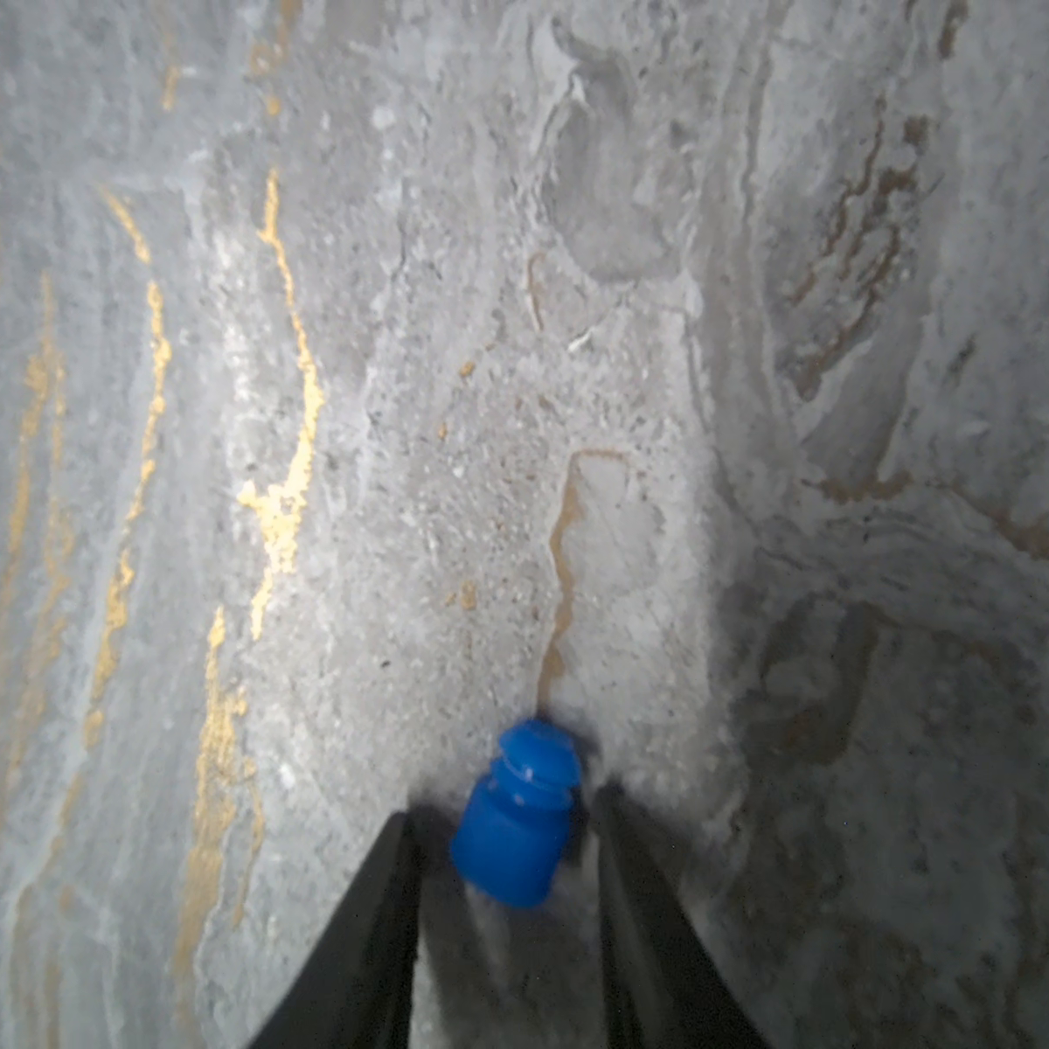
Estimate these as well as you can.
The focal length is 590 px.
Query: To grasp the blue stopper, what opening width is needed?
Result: 1.5cm
